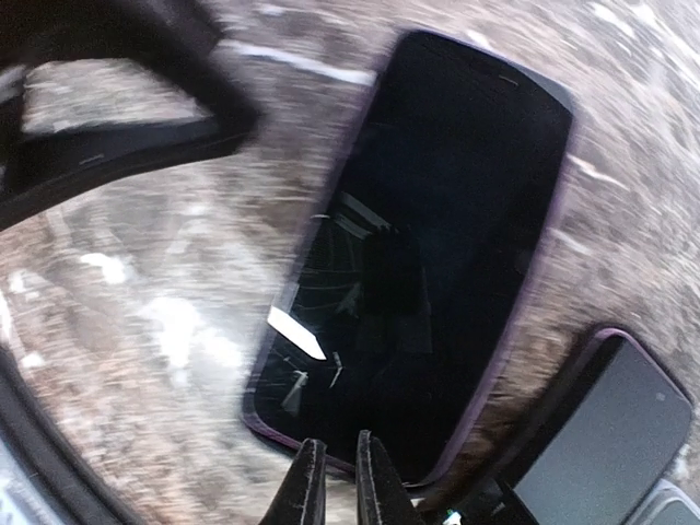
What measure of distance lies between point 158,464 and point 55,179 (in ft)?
0.403

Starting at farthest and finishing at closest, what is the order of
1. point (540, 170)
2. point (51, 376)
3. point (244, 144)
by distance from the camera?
1. point (51, 376)
2. point (540, 170)
3. point (244, 144)

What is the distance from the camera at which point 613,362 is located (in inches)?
4.12

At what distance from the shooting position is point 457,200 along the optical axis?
119 millimetres

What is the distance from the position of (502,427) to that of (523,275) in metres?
0.055

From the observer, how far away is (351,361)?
0.385 feet

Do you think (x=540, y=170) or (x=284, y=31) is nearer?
(x=540, y=170)

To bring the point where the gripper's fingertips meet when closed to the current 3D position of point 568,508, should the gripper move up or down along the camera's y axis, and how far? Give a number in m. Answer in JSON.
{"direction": "down", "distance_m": 0.038}

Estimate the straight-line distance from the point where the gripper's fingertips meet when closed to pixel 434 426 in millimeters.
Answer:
37

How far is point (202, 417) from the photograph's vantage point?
0.129 m

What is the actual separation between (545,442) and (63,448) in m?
0.210

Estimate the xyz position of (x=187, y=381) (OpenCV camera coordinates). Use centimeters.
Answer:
(-5.8, 4.5, 13.1)

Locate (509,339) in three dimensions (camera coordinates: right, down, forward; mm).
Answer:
(59, 26, 120)

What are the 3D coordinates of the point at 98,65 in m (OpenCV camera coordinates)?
(-0.129, -0.106, 0.153)

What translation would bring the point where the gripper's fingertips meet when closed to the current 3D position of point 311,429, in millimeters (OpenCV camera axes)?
(-10, 2, 21)

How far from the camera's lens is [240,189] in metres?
0.136

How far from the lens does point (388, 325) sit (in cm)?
11.8

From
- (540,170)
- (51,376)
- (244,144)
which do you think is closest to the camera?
(244,144)

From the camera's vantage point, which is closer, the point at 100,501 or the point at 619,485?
the point at 619,485

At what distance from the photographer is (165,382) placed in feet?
0.432

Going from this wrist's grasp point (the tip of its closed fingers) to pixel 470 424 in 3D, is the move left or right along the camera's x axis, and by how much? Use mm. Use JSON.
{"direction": "right", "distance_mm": 45}

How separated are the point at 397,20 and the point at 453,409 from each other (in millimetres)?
156

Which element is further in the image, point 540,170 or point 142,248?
point 142,248

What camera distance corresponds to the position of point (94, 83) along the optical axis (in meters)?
0.152

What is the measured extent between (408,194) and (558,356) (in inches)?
3.17

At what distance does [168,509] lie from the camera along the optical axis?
126mm

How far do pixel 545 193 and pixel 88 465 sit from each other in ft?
0.741
